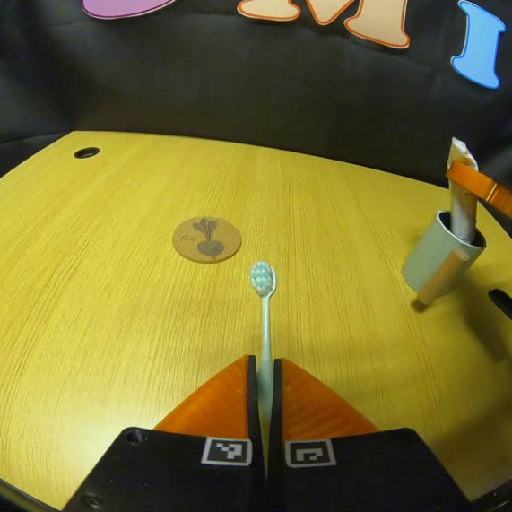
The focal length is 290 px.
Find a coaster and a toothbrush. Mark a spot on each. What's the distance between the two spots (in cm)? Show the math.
Coaster: pixel (208, 240), depth ≈ 33.9 cm
Toothbrush: pixel (264, 281), depth ≈ 16.8 cm
Offset in the image plane ≈ 7.7 cm
Depth offset = 33.9 - 16.8 = 17.1 cm
Straight-line distance = √(offset in the image plane² + depth offset²) = √(7.7² + 17.1²) = 18.8 cm
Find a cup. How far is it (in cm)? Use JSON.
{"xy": [435, 251], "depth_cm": 28.9}
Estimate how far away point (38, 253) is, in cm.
26.1
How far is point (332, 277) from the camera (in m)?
0.324
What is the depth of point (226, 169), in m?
0.490
